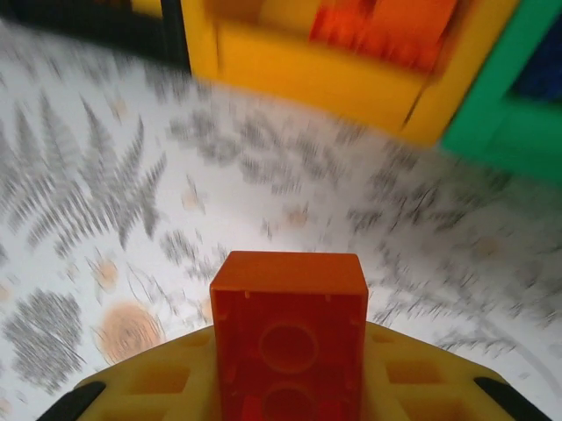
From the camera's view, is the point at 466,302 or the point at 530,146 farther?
the point at 466,302

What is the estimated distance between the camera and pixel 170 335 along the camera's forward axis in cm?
19.9

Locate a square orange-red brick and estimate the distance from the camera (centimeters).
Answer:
(288, 324), 6.5 centimeters

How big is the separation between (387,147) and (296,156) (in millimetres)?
49

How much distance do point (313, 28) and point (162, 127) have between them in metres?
0.103

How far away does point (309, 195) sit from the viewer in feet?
0.617

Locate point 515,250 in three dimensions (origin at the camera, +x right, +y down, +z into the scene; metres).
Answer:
(0.116, 0.020, 0.169)

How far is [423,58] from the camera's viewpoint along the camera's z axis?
165 mm

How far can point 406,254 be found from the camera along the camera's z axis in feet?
0.585

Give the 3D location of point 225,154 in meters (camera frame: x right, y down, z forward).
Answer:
(-0.034, -0.032, 0.197)

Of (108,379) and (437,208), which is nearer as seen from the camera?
(108,379)

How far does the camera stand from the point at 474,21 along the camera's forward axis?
0.364 ft

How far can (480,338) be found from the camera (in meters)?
0.171

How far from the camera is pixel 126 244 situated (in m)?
0.206

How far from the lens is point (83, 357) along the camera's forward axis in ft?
0.685

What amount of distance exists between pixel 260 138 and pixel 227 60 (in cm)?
4.8

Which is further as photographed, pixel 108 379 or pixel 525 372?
pixel 525 372

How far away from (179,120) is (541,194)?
198 mm
